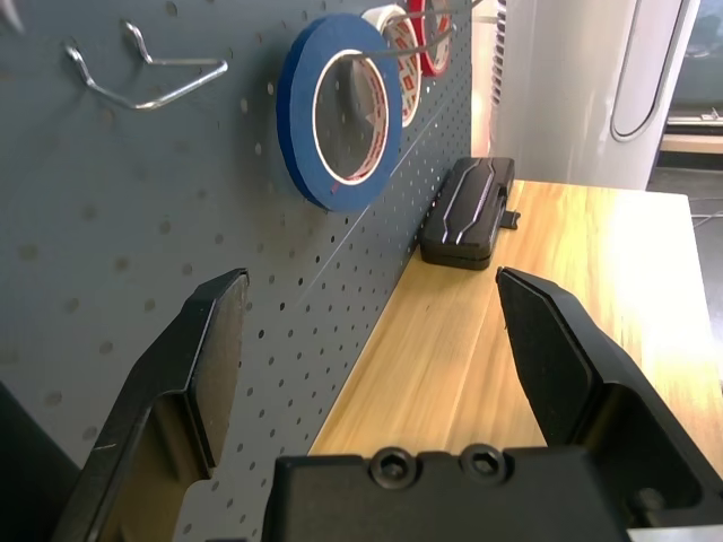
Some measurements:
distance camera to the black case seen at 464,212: 58.5 cm.
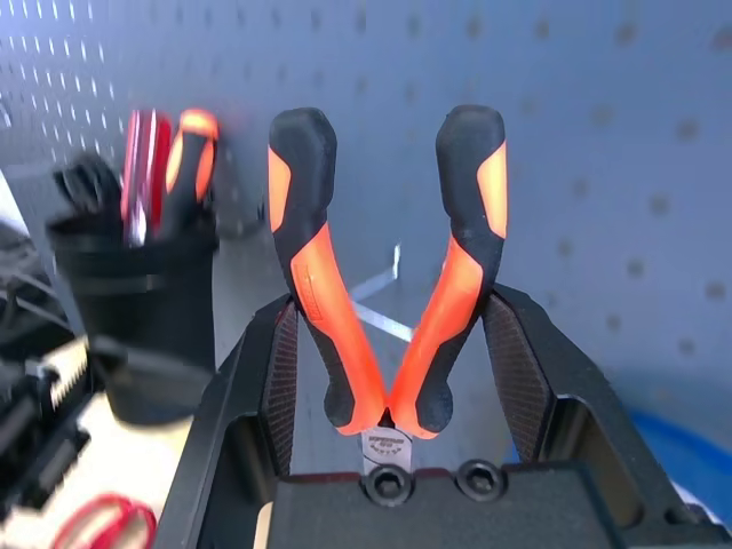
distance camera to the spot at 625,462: 7.6 cm.
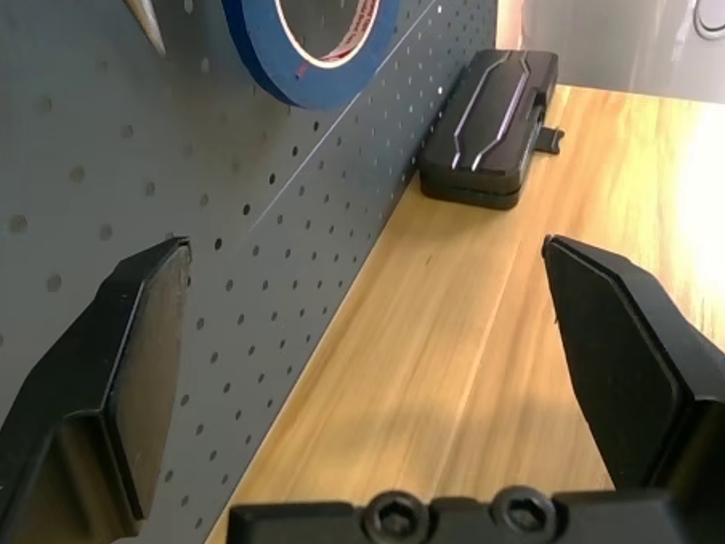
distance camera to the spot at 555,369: 41.0 cm.
